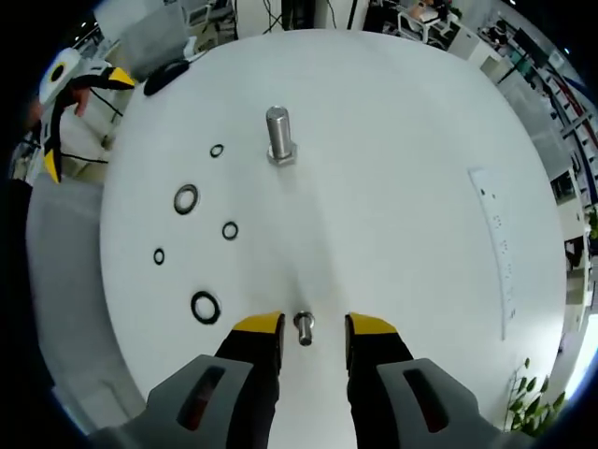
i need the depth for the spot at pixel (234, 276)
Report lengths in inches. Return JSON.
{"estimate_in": 7.0}
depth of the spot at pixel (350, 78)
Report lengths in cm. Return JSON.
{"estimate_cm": 24.1}
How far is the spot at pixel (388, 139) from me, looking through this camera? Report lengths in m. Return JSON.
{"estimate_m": 0.216}
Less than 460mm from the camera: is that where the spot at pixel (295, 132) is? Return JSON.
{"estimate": true}
